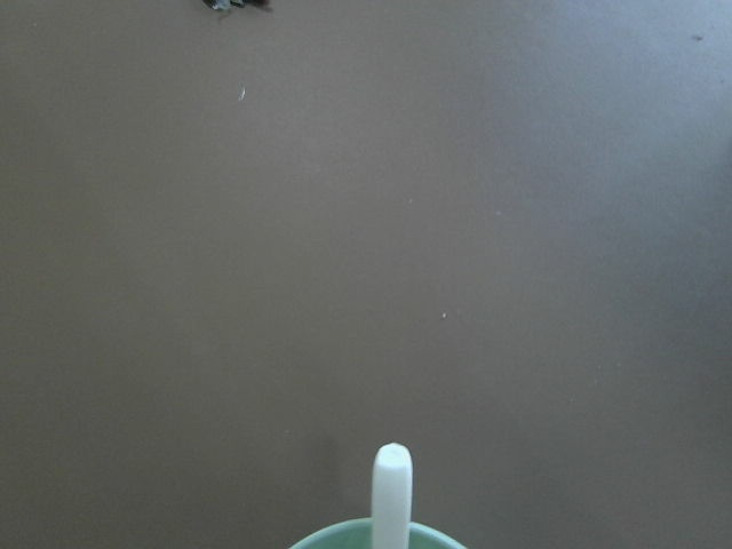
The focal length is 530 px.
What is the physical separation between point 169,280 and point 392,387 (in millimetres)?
151

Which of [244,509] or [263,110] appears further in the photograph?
[263,110]

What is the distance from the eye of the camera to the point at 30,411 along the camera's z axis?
0.303m

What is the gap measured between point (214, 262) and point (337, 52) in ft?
0.581

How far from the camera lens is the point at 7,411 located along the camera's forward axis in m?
0.304

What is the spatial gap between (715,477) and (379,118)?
0.290m

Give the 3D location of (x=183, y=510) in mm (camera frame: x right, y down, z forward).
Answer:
(-98, 128, 283)

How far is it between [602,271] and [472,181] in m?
0.097

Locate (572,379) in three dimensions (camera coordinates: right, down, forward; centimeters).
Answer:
(11.6, 6.0, 29.9)

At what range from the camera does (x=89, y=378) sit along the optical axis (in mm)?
308

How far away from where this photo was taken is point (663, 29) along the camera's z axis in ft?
1.252

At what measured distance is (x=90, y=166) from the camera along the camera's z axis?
35.6 cm

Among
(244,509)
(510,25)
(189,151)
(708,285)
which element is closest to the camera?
(244,509)

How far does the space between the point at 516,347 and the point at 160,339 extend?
0.209 metres

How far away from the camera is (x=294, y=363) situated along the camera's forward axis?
30.7 cm

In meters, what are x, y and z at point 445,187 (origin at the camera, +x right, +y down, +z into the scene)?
(0.051, -0.056, 0.342)

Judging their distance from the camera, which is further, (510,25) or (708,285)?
(510,25)

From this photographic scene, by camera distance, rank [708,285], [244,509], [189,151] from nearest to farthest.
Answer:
[244,509] < [708,285] < [189,151]

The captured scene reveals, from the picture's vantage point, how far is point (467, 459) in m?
0.287

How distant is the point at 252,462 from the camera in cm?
29.0

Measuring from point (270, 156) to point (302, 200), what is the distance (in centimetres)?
4.1

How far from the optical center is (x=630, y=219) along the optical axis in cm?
33.3

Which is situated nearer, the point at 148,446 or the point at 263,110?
the point at 148,446
